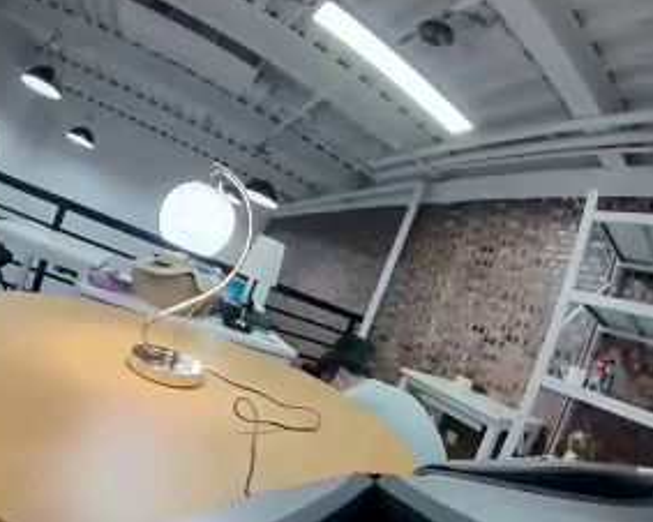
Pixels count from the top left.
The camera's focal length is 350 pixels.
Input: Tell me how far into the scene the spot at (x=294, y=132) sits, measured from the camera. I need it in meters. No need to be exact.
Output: roughly 4.51 meters
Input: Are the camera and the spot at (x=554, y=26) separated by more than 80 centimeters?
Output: yes
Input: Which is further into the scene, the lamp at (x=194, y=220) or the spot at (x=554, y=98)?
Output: the spot at (x=554, y=98)
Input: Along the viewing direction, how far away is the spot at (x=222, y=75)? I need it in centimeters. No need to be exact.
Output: roughly 320 centimeters
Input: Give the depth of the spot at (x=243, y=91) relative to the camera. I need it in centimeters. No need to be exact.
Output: roughly 338 centimeters
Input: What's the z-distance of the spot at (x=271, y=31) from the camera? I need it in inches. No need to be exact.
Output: roughly 105 inches
